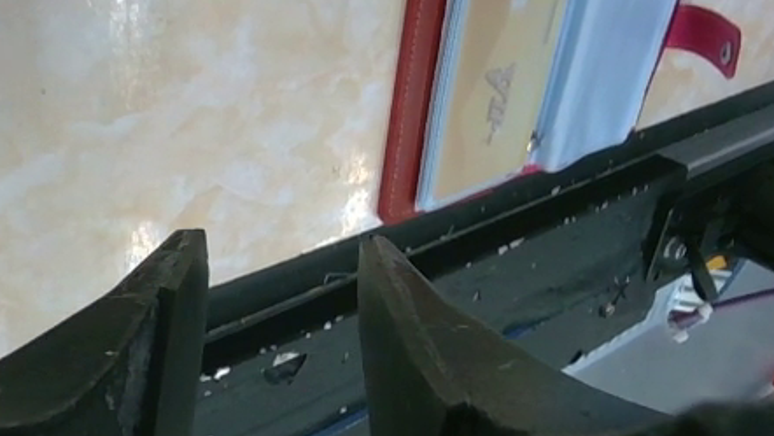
(1) Suppose two copies of the red cover at 699,34 slid sideways at the same speed in opposite directions. Which way, left or right, is the one that exits the photo first going?
Solution: Right
(2) After mirroring the image top-to-bottom, on which side of the gripper, left or right, would the gold card at 519,0 sit?
Solution: Right
(3) Which way should the red cover at 699,34 be pushed to move it toward the middle of the photo, left or right?
Solution: Left
(4) Would the gold card at 519,0 be right of centre in a horizontally flipped copy of this image?
Solution: No
